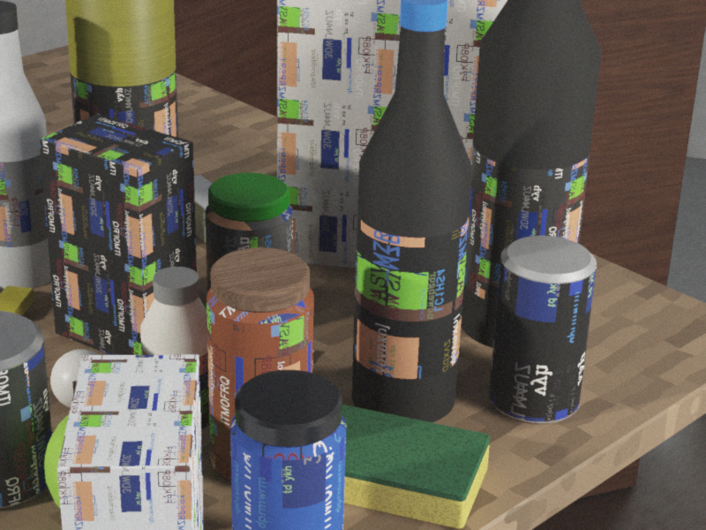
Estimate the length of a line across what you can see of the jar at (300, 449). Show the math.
Real size ≈ 6.4 cm
Edges: (231, 449), (345, 449)
Size in the image = 345 - 231 = 114 px
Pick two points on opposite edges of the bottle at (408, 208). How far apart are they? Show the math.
Real size ≈ 7.4 cm
Edges: (358, 206), (468, 212)
Size in the image = √((468 - 358)² + (212 - 206)²) = 110 px
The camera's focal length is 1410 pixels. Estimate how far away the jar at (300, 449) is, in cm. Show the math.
Depth = focal length · real size / size in the image = 1410 · 6.4 / 114 = 79.2 cm
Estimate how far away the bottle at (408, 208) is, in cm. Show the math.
Depth = focal length · real size / size in the image = 1410 · 7.4 / 110 = 94.9 cm
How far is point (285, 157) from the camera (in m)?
1.169
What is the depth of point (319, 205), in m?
1.185
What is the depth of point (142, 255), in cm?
101.2
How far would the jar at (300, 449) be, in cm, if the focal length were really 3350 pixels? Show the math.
Depth = focal length · real size / size in the image = 3350 · 6.4 / 114 = 188.1 cm
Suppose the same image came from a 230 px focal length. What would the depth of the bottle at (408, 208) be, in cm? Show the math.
Depth = focal length · real size / size in the image = 230 · 7.4 / 110 = 15.5 cm
